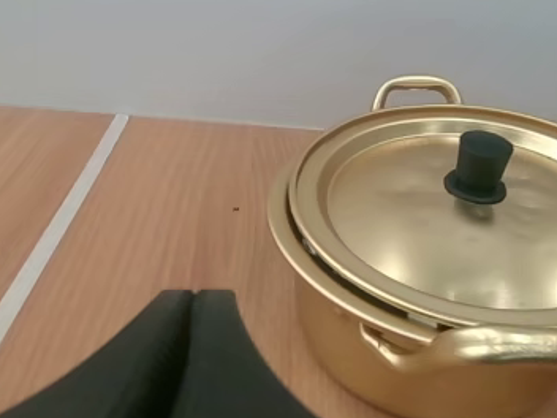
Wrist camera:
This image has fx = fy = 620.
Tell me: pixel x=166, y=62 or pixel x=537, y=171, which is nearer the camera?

Pixel x=537, y=171.

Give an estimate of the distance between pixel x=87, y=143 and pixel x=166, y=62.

8.5 cm.

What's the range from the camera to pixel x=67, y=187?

40.5 cm.

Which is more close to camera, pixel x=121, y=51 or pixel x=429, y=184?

Pixel x=429, y=184.

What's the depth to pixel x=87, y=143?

45.2 cm.

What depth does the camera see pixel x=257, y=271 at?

34.7 cm.

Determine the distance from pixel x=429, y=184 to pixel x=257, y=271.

11.2 cm.

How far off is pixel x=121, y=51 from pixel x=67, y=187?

12.1 cm.

